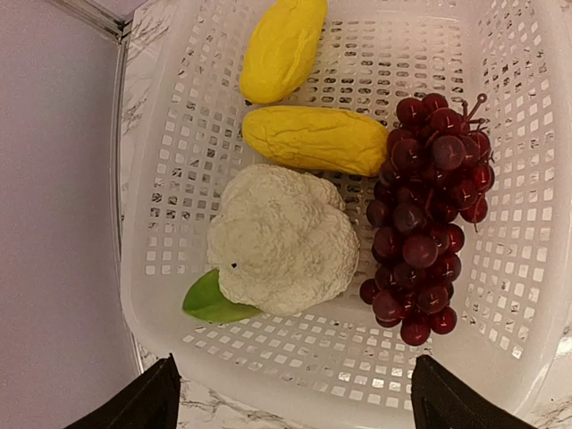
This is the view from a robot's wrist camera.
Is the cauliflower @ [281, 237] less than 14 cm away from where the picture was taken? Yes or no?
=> no
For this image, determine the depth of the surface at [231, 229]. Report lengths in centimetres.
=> 19.3 cm
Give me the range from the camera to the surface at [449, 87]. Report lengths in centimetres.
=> 21.5 cm
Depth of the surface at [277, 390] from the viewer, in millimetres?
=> 151 mm
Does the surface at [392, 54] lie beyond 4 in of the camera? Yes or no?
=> yes
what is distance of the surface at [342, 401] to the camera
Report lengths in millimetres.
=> 141 mm
